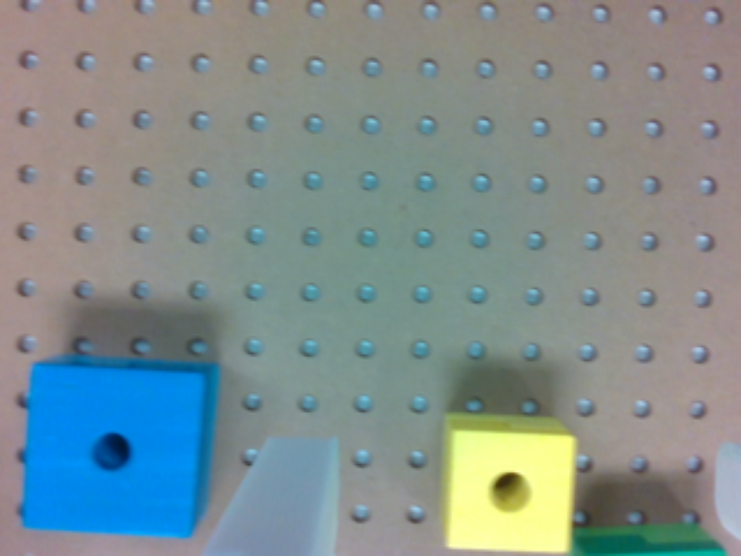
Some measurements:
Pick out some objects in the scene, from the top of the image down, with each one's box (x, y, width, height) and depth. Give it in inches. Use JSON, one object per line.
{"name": "blue block", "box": [23, 357, 195, 180], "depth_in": 11.8}
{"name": "yellow block", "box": [442, 412, 135, 139], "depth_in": 12.2}

